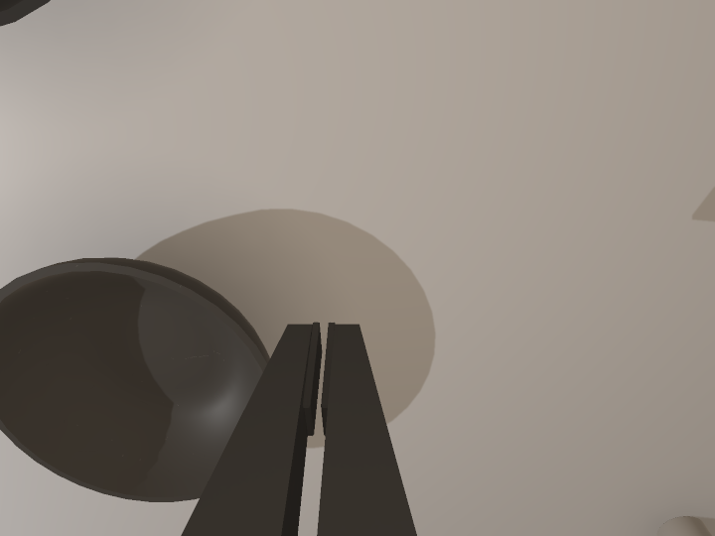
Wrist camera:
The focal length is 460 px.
> Estimate how far from the lens the spot at pixel column 129, row 61 is.
(1) 0.151 metres
(2) 0.045 metres
(3) 0.024 metres
(4) 0.082 metres
1
> please estimate depth for the bowl at column 124, row 375
(1) 0.205 metres
(2) 0.128 metres
1
> What is the distance between the spot at pixel column 108, row 479 and the bowl at column 124, row 375, measured point to point?
(1) 0.085 metres
(2) 0.022 metres
(3) 0.043 metres
3
> What's the extra depth of the spot at pixel column 108, row 479 beyond the spot at pixel column 520, row 55?
(1) 0.048 metres
(2) 0.166 metres
(3) 0.073 metres
(4) 0.110 metres
1
> Along the viewing direction, how far away is the spot at pixel column 87, row 375?
(1) 0.430 metres
(2) 0.201 metres
2
> Which is closer to where the photo was taken from, the spot at pixel column 29, row 7 or the spot at pixel column 214, row 452?
(1) the spot at pixel column 214, row 452
(2) the spot at pixel column 29, row 7
2
> Give me the range from the camera to the spot at pixel column 3, row 99.
(1) 0.158 metres
(2) 0.104 metres
1
